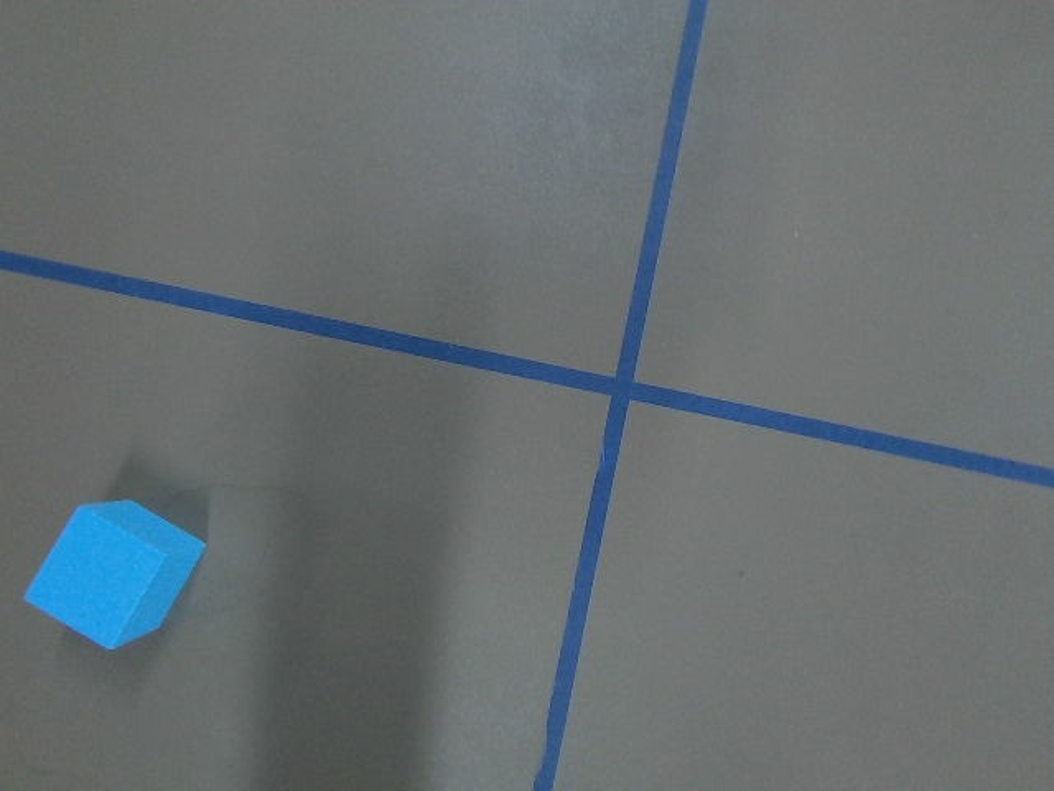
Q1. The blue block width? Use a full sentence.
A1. For the blue block, the width is 2.4 inches.

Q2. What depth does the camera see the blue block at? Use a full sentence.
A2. Measured from the camera, the blue block is 13.8 inches away.

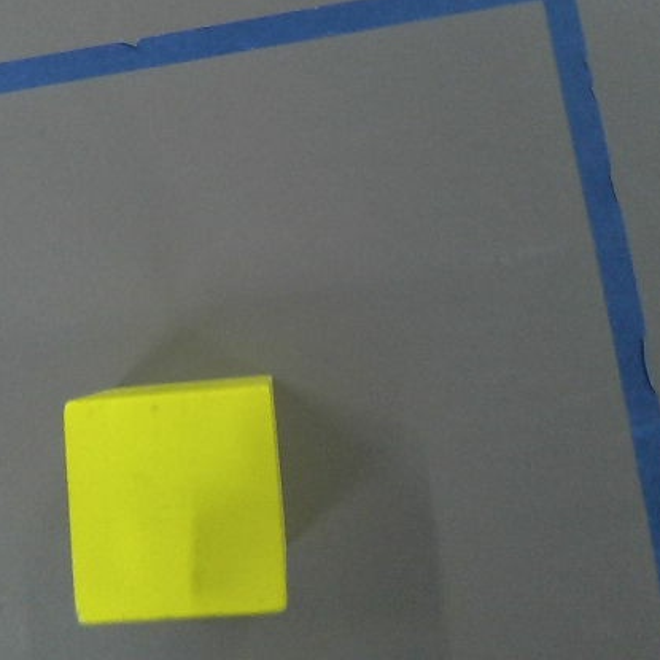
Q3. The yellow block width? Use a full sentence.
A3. For the yellow block, the width is 2.0 inches.

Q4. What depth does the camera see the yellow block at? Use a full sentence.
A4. Measured from the camera, the yellow block is 6.8 inches away.

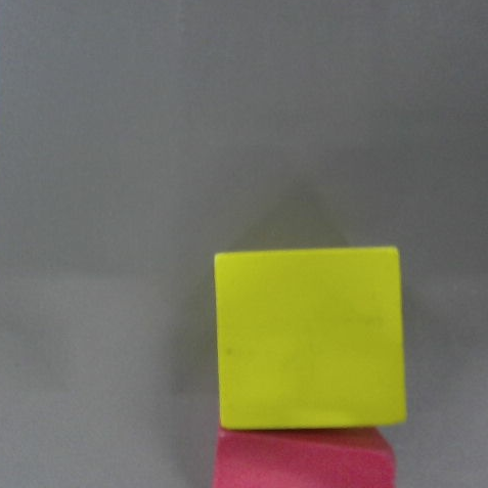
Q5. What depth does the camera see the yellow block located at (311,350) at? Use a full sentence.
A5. Measured from the camera, the yellow block located at (311,350) is 5.3 inches away.

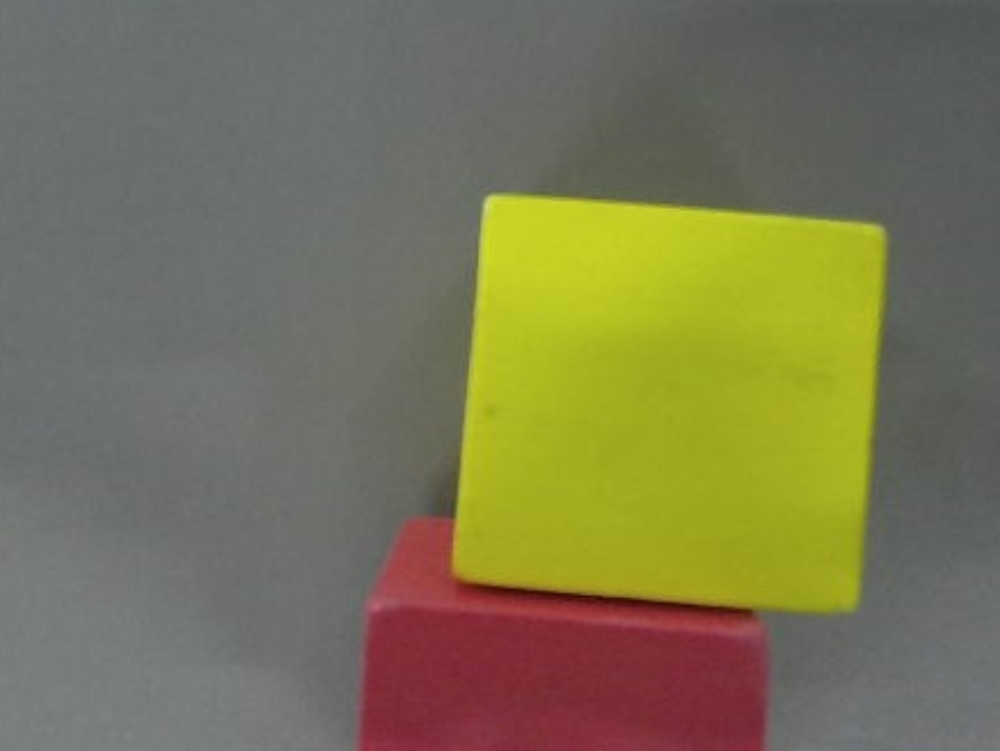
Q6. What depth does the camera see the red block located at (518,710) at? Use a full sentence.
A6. Measured from the camera, the red block located at (518,710) is 5.1 inches away.

